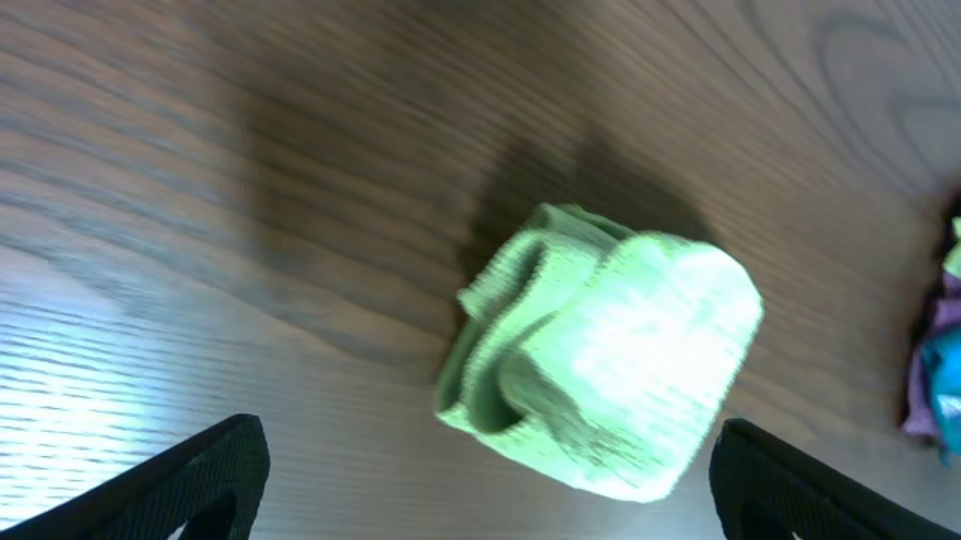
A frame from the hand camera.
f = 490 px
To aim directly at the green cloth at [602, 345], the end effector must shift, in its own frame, down.
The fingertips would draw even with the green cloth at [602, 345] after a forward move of 9.8 centimetres.
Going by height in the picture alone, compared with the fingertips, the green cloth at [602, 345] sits higher.
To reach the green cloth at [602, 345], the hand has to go right.
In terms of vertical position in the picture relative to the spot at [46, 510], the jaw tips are further up.
